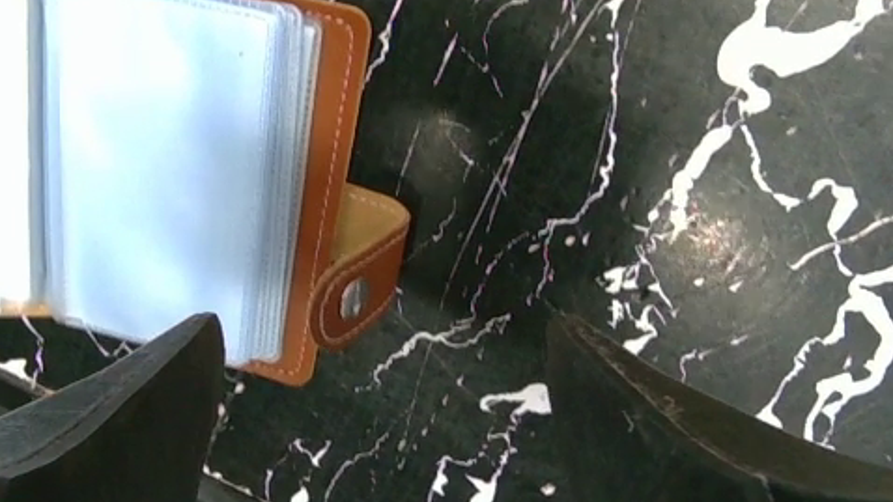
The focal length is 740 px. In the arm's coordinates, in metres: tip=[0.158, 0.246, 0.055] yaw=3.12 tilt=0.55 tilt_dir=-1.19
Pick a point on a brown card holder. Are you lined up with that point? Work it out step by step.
Brown card holder: at (354, 230)
Spot straight below the gripper: (421, 259)
Offset right in the picture ≈ -0.017 m
Offset up in the picture ≈ 0.008 m
Picture right, in the arm's axes = (cos(yaw), sin(yaw)) = (cos(3.12), sin(3.12)) = (-1.000, 0.022)
Picture up, in the arm's axes = (-sin(yaw), cos(yaw)) = (-0.022, -1.000)
Move = offset right * picture right + offset up * picture up = -0.017 * (-1.000, 0.022) + 0.008 * (-0.022, -1.000) = (0.017, -0.008) m
Goal = tip + move = (0.158, 0.246) + (0.017, -0.008) = (0.175, 0.238) m
Distance to move = sqrt(0.017^2 + (-0.008)^2) = 0.019 m
Lined up (within 0.02 m)? 0.019 < 0.02, so yes
